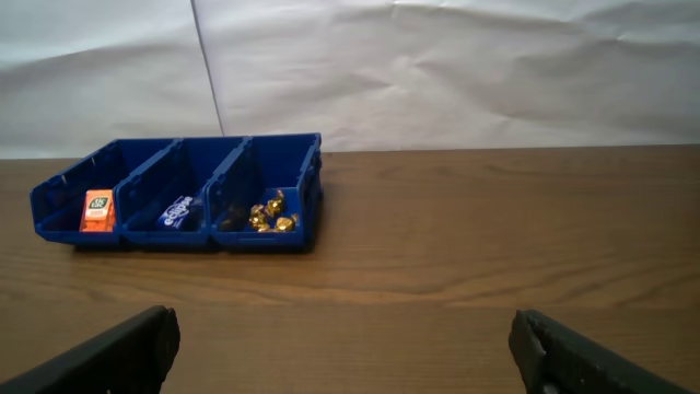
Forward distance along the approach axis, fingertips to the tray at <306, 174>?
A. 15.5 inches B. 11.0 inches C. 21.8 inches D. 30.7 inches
B
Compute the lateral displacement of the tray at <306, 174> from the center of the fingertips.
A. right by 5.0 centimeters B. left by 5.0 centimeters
B
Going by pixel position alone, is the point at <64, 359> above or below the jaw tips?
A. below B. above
A
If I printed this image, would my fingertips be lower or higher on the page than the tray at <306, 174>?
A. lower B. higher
A
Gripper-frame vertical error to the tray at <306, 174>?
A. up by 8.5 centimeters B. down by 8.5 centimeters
B
